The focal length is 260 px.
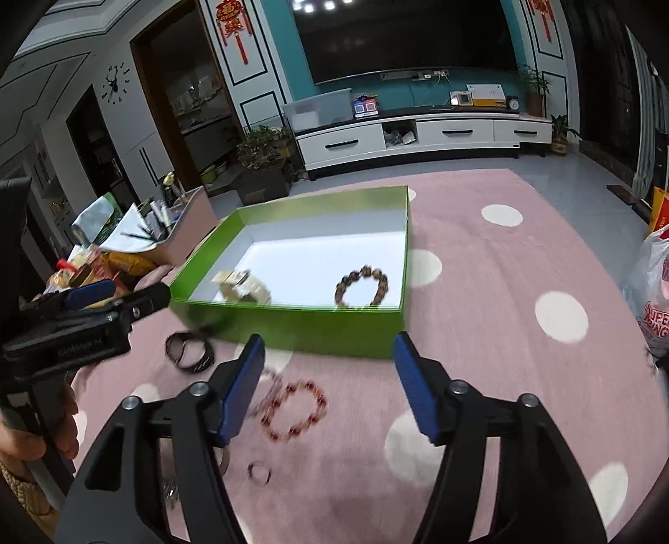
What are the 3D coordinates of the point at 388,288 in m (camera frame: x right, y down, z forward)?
(0.064, 0.019, 0.282)

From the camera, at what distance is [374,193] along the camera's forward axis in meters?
0.326

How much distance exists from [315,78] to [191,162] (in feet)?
5.416

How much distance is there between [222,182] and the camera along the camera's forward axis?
272.3 centimetres

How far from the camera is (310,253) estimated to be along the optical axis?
0.372m

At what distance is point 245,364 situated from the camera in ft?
0.307

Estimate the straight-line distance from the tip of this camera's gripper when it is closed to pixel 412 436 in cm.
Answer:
11.3

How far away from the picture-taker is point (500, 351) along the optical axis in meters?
0.188

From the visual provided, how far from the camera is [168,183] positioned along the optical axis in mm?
407

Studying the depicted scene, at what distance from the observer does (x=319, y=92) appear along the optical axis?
1.648 meters

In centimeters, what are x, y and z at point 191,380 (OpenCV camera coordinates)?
(-16.3, 12.7, 24.9)

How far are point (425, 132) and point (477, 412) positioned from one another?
184.9 centimetres

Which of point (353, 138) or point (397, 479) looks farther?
point (353, 138)

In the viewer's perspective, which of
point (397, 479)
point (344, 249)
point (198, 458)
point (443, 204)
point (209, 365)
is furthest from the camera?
point (443, 204)

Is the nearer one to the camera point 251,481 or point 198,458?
point 198,458

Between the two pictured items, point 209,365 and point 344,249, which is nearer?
point 209,365

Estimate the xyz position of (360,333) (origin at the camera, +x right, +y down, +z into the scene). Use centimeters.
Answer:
(2.3, 4.8, 19.6)

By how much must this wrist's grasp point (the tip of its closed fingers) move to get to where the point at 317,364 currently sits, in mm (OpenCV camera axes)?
(-14, 52, 106)

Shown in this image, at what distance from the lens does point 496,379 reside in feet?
0.561

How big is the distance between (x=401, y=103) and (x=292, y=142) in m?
0.917

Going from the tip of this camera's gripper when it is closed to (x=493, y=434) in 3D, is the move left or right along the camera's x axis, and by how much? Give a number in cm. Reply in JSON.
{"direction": "right", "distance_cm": 5.2}

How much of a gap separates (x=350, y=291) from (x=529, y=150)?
225.8 centimetres

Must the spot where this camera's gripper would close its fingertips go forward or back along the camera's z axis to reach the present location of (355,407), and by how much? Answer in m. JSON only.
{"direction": "forward", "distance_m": 0.064}

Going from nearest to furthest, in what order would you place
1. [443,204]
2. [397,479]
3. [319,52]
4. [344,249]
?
[397,479]
[344,249]
[443,204]
[319,52]

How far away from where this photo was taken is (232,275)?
277 millimetres

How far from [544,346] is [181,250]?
0.602 meters

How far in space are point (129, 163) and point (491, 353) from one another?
340.2cm
